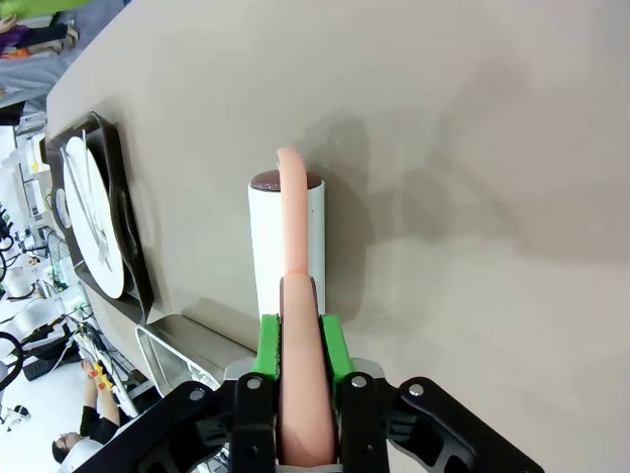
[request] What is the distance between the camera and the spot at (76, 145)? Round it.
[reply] 0.45 metres.
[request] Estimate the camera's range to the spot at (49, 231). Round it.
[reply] 1.91 metres.
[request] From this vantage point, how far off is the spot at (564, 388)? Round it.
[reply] 0.16 metres.
